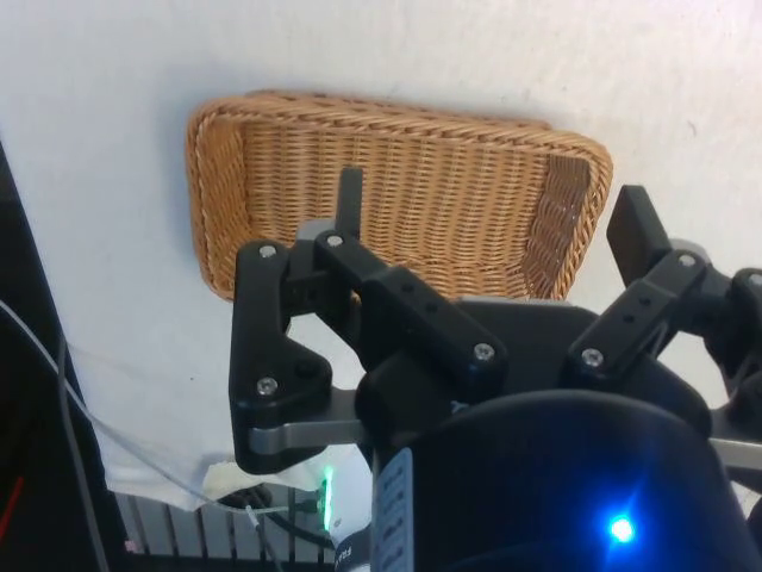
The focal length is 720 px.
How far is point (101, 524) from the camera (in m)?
0.958
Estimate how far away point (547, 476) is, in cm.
10.6
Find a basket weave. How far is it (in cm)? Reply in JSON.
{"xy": [485, 205], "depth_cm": 58.8}
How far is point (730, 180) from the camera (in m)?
0.579
